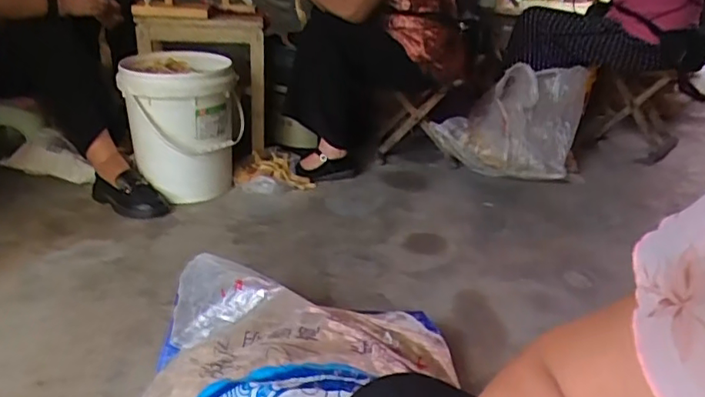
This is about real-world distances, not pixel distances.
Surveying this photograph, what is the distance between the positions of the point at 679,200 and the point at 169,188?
1587 mm

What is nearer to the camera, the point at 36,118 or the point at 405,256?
the point at 405,256

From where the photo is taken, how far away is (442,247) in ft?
4.67

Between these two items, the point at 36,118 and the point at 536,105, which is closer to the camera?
the point at 36,118

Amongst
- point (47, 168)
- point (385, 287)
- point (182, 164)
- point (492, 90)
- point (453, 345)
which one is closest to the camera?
point (453, 345)

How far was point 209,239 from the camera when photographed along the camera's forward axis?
143.1 centimetres

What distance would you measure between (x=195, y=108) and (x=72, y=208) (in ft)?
1.33

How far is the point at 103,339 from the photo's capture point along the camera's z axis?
105.6 cm

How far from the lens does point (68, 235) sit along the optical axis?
139.8 cm

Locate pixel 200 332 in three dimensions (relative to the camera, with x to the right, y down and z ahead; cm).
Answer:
(-21.9, 19.4, 84.3)

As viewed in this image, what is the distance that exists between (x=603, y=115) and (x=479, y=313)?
1.69 m

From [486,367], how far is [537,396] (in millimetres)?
800

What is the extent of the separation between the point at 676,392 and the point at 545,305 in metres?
1.05

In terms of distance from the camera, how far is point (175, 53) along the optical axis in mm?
1573

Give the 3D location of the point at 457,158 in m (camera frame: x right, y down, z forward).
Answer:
(0.348, -0.134, 1.933)

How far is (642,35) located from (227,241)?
6.911 feet

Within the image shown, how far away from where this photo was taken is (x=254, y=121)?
1.83 meters

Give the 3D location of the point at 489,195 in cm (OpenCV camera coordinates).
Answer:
(41.5, -0.8, 177.3)

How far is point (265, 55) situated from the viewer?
170.5 centimetres

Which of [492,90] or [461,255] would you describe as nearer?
[461,255]

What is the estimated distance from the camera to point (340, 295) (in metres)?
1.24

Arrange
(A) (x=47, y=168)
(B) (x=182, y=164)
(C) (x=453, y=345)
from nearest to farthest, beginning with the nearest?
(C) (x=453, y=345) < (B) (x=182, y=164) < (A) (x=47, y=168)

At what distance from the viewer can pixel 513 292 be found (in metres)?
1.27
